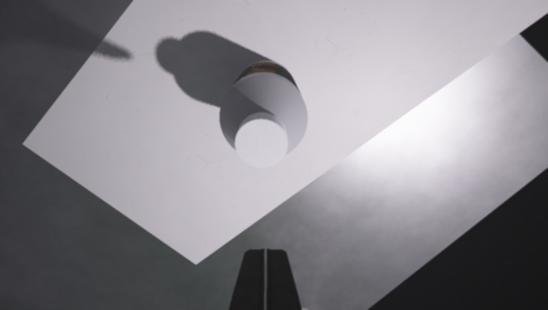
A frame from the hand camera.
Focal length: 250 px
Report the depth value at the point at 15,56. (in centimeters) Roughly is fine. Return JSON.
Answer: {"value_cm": 25}
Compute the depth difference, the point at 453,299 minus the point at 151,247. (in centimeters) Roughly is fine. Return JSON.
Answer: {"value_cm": 104}
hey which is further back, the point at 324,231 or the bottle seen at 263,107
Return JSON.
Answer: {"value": "point at 324,231"}
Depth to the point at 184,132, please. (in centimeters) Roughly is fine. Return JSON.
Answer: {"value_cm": 29}
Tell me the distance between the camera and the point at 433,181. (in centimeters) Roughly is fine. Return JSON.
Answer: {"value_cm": 32}
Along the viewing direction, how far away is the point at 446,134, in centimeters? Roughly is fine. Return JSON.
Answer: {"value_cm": 29}
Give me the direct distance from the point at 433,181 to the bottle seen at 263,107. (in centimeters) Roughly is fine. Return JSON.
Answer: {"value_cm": 27}
